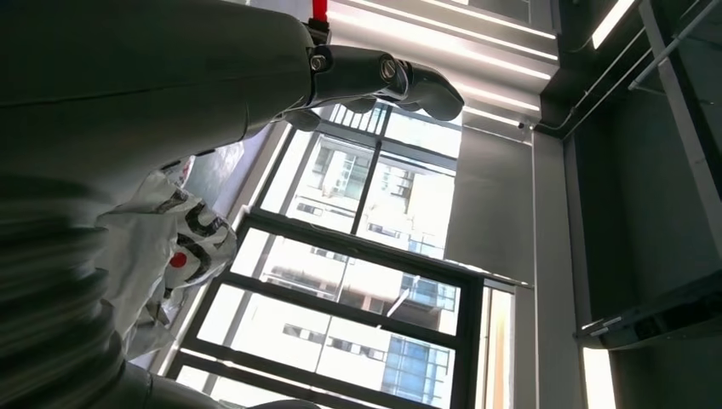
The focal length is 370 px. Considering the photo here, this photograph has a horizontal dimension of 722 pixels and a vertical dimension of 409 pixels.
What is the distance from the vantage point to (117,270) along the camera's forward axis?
0.32 m
